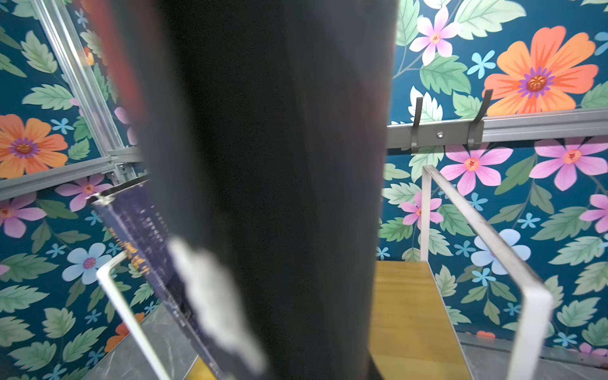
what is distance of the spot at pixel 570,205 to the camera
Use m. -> 0.333 metres
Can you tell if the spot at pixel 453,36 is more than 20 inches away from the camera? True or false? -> false
